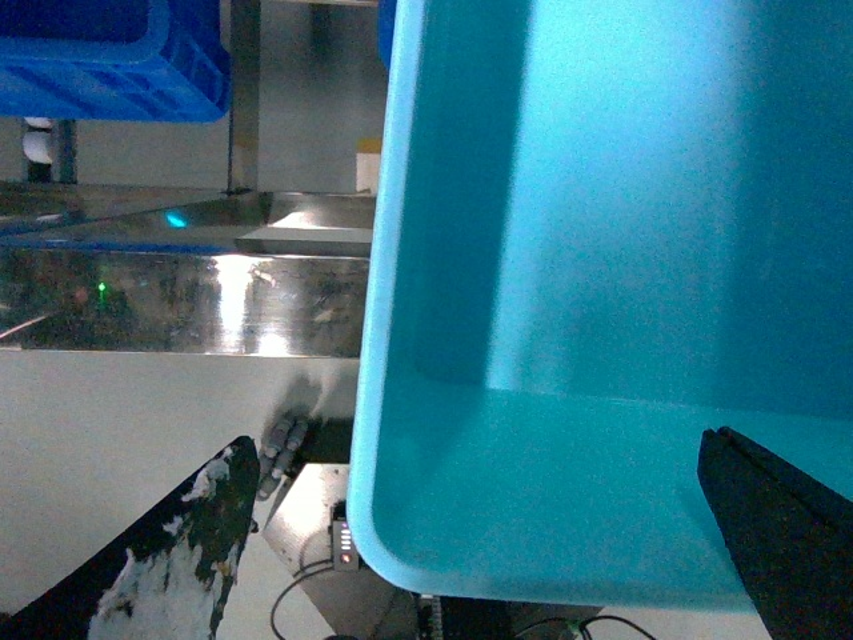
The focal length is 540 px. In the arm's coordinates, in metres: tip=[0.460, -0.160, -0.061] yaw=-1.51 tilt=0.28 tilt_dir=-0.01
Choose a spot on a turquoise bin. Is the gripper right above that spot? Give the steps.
Turquoise bin: pixel (611, 267)
Where the gripper would land: (455, 325)
Gap right in the picture ≈ 0.058 m
Gap up in the picture ≈ 0.018 m
Picture right, in the arm's axes = (cos(yaw), sin(yaw)) = (cos(-1.51), sin(-1.51)) = (0.061, -0.998)
Picture up, in the arm's axes = (-sin(yaw), cos(yaw)) = (0.998, 0.061)
Move = gap right × picture right + gap up × picture up = 0.058 × (0.061, -0.998) + 0.018 × (0.998, 0.061) = (0.022, -0.057) m
Target = tip + move = (0.460, -0.160) + (0.022, -0.057) = (0.482, -0.217) m
Distance to move = √(0.022² + (-0.057)²) = 0.061 m
Lined up (within 0.02 m)? 0.061 ≥ 0.02, so no
